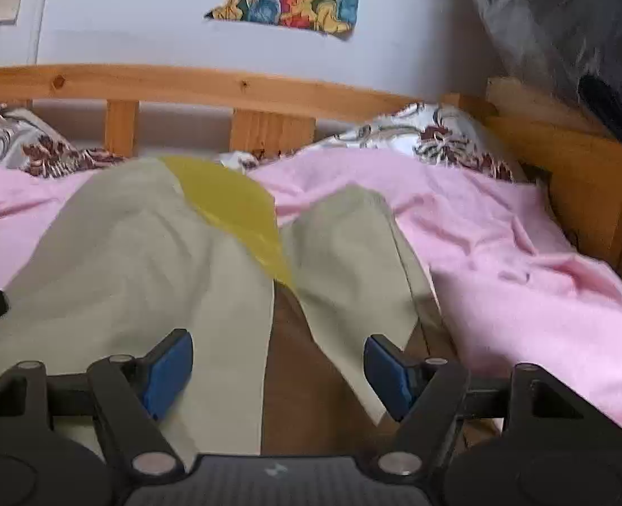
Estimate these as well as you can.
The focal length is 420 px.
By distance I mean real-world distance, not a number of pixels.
Input: How distant is pixel (539, 129) from pixel (411, 301)? A rough figure will do.
Output: approximately 14 inches
Input: For pixel (489, 44) and pixel (539, 129), how much farther from the camera is the first? A rough figure will do.
Output: approximately 7 inches
Input: Out of pixel (411, 301) and pixel (512, 149), which one is the farther away?
Output: pixel (512, 149)
Input: What's the depth of pixel (57, 442) in this frame? A rough figure will do.
Output: approximately 2 inches
